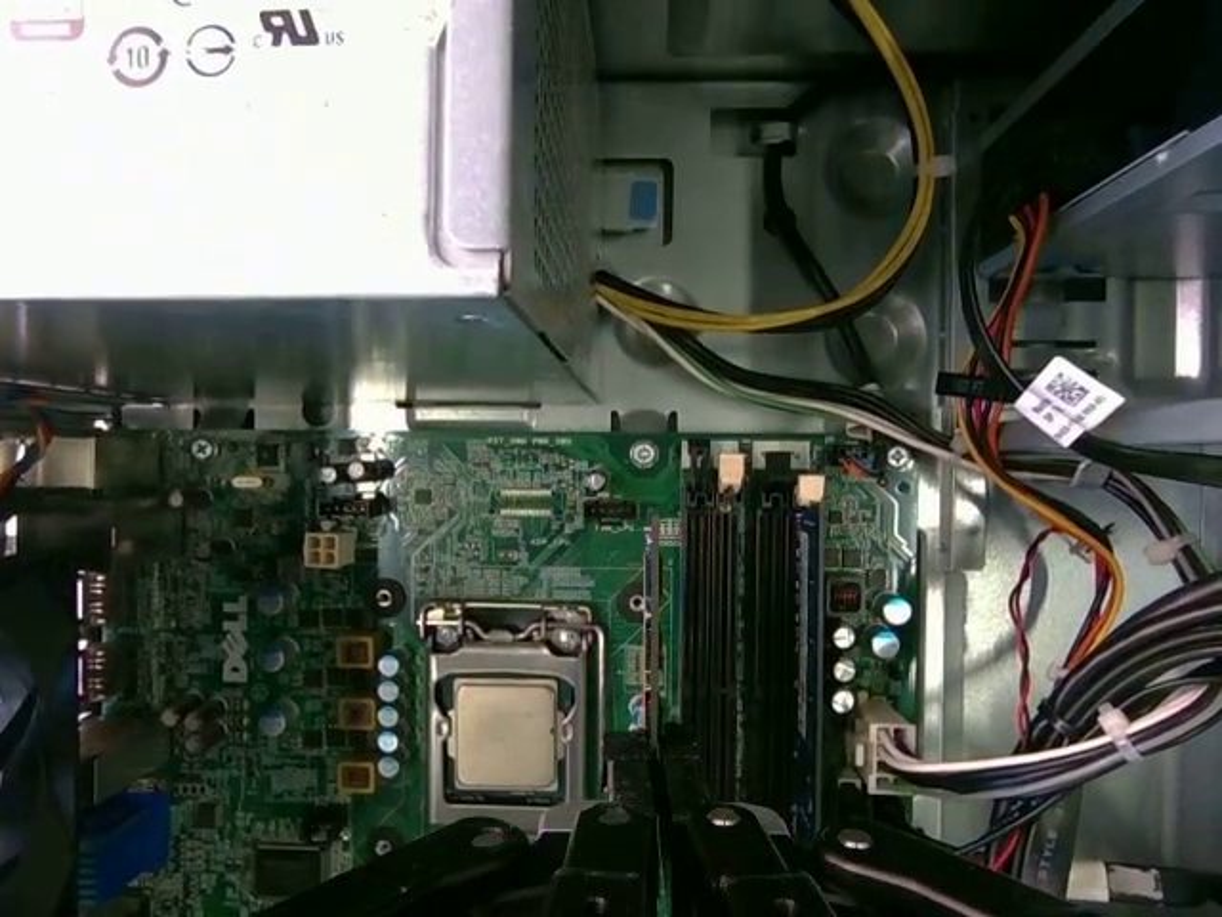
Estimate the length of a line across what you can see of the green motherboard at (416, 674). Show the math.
Physical size ~ 23.3 cm
Opposite edges: (126, 674), (913, 674)
Size in the image = 913 - 126 = 787 px
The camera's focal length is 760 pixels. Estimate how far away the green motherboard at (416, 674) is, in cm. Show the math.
Distance from the camera = focal length * physical size / size in the image = 760 * 23.3 / 787 = 22.5 cm
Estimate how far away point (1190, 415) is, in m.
0.152
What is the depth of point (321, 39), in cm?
8.0
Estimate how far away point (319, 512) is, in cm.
22.2
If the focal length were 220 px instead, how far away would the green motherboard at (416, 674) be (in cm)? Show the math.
Distance from the camera = focal length * physical size / size in the image = 220 * 23.3 / 787 = 6.5 cm
